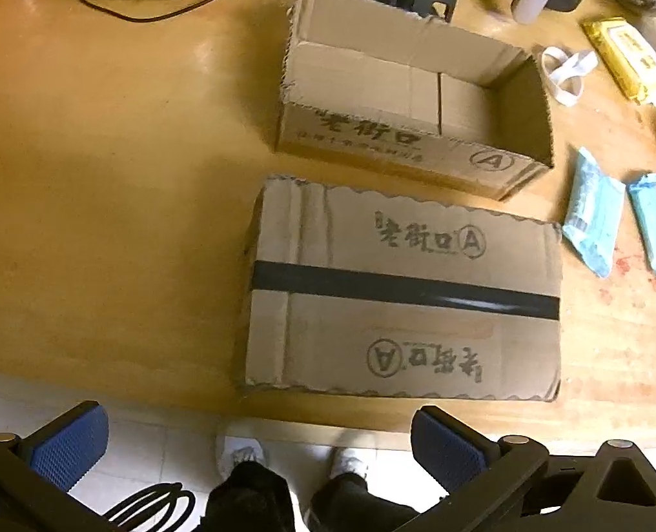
the point at x=494, y=332 z-depth: 30.3 cm
the point at x=39, y=187 distance from lens: 34.1 cm
the point at x=122, y=409 depth value: 31.7 cm
